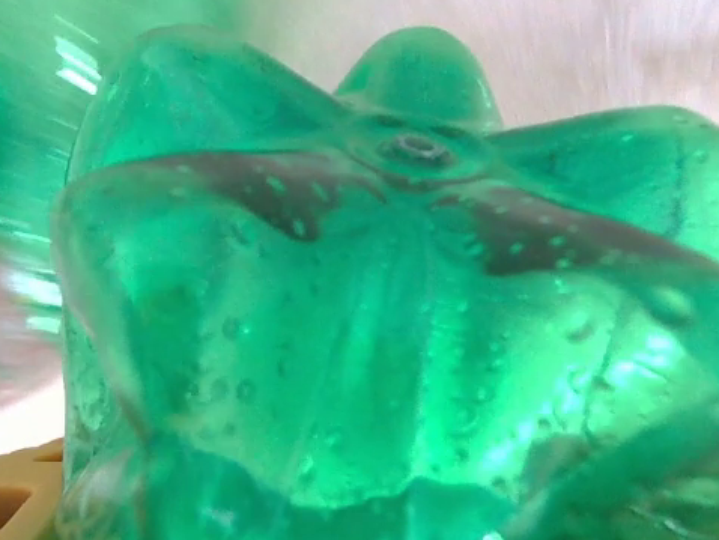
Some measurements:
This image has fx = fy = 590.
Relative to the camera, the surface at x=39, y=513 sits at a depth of 63 mm.
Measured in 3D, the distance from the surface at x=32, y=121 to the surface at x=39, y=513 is 142 mm.
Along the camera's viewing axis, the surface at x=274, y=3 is 158 mm out.
